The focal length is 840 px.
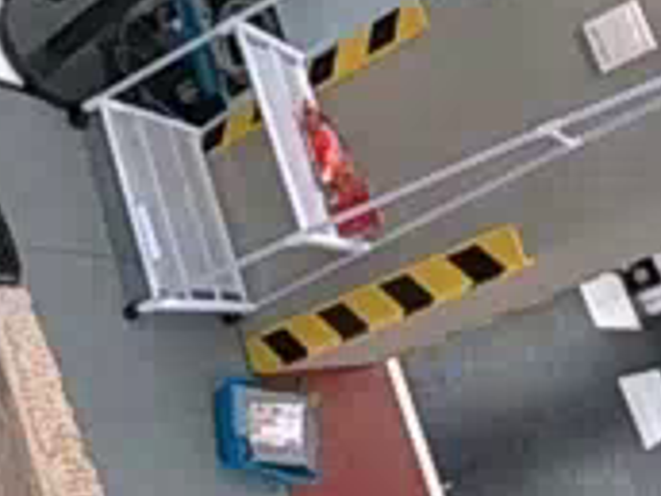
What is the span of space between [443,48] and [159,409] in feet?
3.67

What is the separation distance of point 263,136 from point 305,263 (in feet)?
1.28

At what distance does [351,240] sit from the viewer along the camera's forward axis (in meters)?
1.94

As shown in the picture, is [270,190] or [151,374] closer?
[151,374]

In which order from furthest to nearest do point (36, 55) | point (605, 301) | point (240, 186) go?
point (605, 301) > point (240, 186) > point (36, 55)

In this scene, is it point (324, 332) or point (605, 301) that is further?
point (605, 301)

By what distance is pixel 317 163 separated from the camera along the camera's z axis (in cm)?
197.7

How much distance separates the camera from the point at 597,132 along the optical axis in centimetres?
179.4

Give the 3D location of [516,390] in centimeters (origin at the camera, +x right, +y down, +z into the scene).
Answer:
(90.2, 69.6, 407.8)

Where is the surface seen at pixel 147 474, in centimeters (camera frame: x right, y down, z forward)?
(-40.1, 49.7, 178.8)

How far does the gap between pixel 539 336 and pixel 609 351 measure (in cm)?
167.7

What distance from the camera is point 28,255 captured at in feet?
5.83

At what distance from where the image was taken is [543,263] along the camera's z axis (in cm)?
195.0

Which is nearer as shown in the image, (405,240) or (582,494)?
(405,240)

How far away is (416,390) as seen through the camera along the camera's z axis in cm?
310.7

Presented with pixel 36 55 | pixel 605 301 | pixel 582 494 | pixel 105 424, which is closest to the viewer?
pixel 105 424

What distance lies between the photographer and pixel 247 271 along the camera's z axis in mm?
2279

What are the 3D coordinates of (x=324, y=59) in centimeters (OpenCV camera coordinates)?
(-1.9, -50.8, 227.7)

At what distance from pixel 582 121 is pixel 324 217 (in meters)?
0.60

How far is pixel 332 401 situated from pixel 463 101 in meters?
1.03

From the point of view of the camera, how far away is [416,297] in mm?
2037

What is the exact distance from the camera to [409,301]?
204.8 centimetres

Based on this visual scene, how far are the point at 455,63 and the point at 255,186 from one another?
0.63 metres
